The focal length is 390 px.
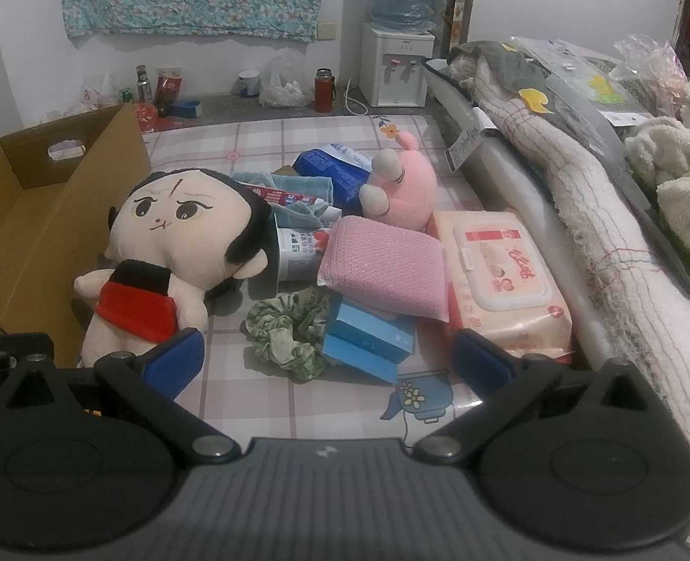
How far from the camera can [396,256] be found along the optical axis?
335 mm

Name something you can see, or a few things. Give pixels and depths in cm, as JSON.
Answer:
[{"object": "cream plush doll", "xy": [166, 246], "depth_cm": 29.0}, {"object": "empty cardboard box", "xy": [10, 215], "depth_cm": 47.2}, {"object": "pink plush toy", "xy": [404, 189], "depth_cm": 37.7}, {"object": "green scrunchie", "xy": [288, 334], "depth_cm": 32.3}, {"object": "can", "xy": [301, 251], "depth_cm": 35.9}]

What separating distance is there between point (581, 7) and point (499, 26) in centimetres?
58.6

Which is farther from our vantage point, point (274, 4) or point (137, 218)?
point (274, 4)

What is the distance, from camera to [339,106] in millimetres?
1680

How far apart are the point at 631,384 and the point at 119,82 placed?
6.393 feet

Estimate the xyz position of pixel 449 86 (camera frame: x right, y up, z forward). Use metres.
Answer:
(0.172, 0.309, 0.558)

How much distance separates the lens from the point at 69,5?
3.443 feet

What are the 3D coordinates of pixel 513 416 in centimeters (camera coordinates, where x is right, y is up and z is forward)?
(3.3, -2.7, 6.8)

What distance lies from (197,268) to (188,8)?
1579mm

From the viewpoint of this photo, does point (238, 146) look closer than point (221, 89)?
Yes

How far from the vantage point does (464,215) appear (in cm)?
40.1

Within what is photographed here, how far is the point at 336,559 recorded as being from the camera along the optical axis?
3.9 cm

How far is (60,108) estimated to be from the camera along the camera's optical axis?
135.1 cm

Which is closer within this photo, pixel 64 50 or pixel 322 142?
pixel 322 142

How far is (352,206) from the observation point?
1.417ft

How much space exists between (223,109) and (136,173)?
1275 millimetres

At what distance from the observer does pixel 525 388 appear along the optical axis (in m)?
0.078
